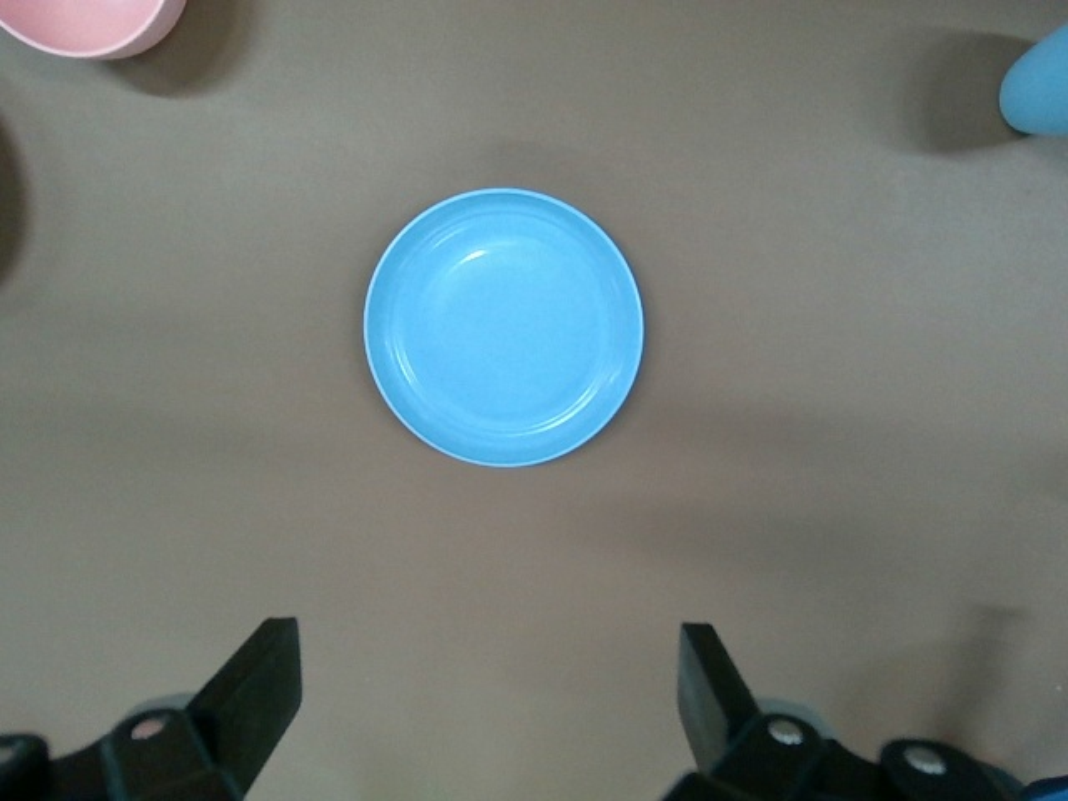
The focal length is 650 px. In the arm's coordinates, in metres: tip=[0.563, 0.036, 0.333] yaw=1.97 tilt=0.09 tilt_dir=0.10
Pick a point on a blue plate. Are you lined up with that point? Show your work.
Blue plate: at (503, 316)
Where the gripper would land: (531, 393)
Error right in the picture: about -0.019 m
Error up in the picture: about 0.057 m
Picture right, in the arm's axes = (cos(yaw), sin(yaw)) = (cos(1.97), sin(1.97)) = (-0.389, 0.921)
Picture up, in the arm's axes = (-sin(yaw), cos(yaw)) = (-0.921, -0.389)
Move = error right * picture right + error up * picture up = -0.019 * (-0.389, 0.921) + 0.057 * (-0.921, -0.389) = (-0.045, -0.040) m
Target = tip + move = (0.563, 0.036) + (-0.045, -0.040) = (0.518, -0.004) m
Distance to move = sqrt((-0.045)^2 + (-0.040)^2) = 0.060 m
Lined up (within 0.02 m)? 0.060 >= 0.02, so no
